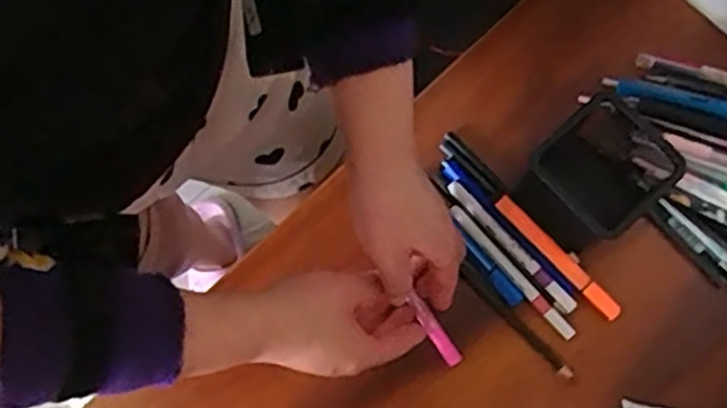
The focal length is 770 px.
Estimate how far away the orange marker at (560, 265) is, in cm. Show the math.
Opposite edges: (499, 198), (618, 317)
Physical size across the view ≈ 12.9 cm
Apparent size = √((618 - 499)² + (317 - 198)²) = 168 px
Depth = focal length · physical size / apparent size = 770 · 12.9 / 168 = 59.1 cm
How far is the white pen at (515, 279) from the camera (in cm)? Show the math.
Opposite edges: (451, 208), (572, 338)
Physical size across the view ≈ 13.7 cm
Apparent size = √((572 - 451)² + (338 - 208)²) = 178 px
Depth = focal length · physical size / apparent size = 770 · 13.7 / 178 = 59.3 cm
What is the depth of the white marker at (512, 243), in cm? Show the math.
Opposite edges: (448, 183), (572, 310)
Physical size across the view ≈ 13.7 cm
Apparent size = √((572 - 448)² + (310 - 183)²) = 177 px
Depth = focal length · physical size / apparent size = 770 · 13.7 / 177 = 59.6 cm
